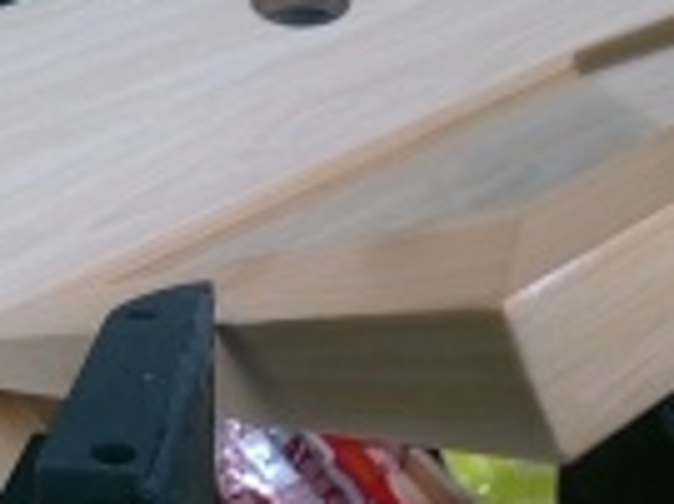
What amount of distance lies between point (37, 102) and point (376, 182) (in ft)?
0.75

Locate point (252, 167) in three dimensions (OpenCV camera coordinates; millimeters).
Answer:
(-36, -35, 455)

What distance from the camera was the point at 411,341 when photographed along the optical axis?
0.288ft

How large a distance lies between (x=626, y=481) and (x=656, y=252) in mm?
20

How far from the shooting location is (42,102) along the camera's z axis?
485 millimetres

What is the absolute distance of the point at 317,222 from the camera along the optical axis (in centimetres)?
29.9

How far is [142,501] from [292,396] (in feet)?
0.13

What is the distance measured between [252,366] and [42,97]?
0.40 metres

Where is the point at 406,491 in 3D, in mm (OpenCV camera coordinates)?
(16, 56, 249)

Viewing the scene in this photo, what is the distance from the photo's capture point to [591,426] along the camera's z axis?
0.08m

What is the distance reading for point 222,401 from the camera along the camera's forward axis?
134 mm

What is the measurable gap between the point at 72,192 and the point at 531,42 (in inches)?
9.22

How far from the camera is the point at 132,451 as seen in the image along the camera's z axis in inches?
3.01

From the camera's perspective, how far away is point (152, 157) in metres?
0.46

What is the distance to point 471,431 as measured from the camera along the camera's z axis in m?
0.09

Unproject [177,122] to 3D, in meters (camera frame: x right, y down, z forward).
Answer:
(-0.070, -0.056, 0.478)

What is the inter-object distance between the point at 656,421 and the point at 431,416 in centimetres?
1.8

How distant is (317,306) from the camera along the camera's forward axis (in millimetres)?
99
